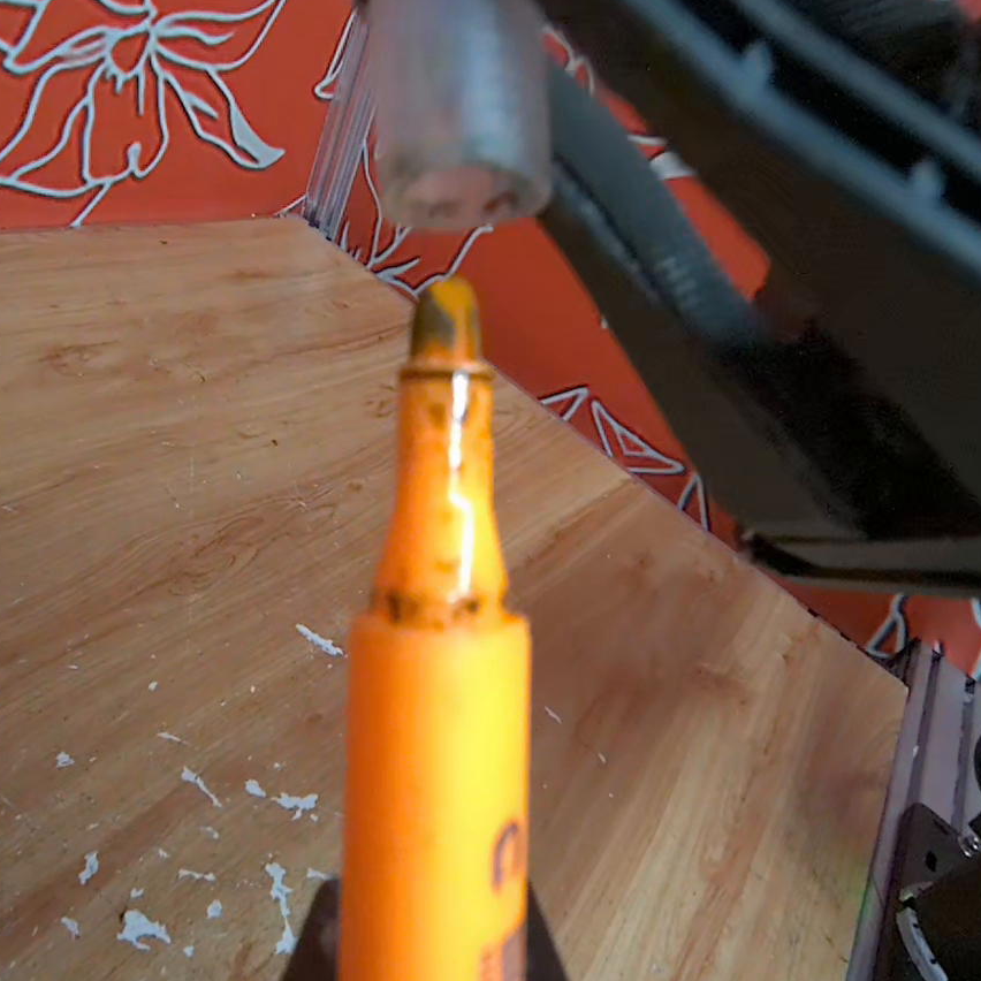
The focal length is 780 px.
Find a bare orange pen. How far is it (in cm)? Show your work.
Pixel: (430, 960)
Edge pixels: (348, 735), (529, 739)
Size in pixels = √((529 - 348)² + (739 - 735)²) = 181 px
Actual size ≈ 1.4 cm
Distance from the camera = focal length × actual size / size in pixels = 780 × 1.4 / 181 = 6.0 cm
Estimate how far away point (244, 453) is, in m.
0.513
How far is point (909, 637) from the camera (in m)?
0.676
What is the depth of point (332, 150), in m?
0.873
